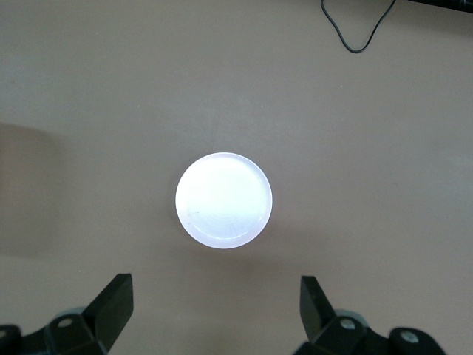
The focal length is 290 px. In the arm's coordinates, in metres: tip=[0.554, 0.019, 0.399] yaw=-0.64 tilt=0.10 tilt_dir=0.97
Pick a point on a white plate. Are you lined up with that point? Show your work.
White plate: pixel (225, 200)
Where the gripper would land: (232, 205)
Error right in the image ≈ -0.013 m
Error up in the image ≈ 0.011 m
Image right, in the arm's axes = (cos(yaw), sin(yaw)) = (cos(-0.64), sin(-0.64)) = (0.802, -0.597)
Image up, in the arm's axes = (-sin(yaw), cos(yaw)) = (0.597, 0.802)
Move = error right * image right + error up * image up = -0.013 * (0.802, -0.597) + 0.011 * (0.597, 0.802) = (-0.004, 0.017) m
Goal = tip + move = (0.554, 0.019) + (-0.004, 0.017) = (0.550, 0.036) m
Length of the move = sqrt((-0.004)^2 + 0.017^2) = 0.017 m
Lined up (within 0.02 m)? 0.017 < 0.02, so yes
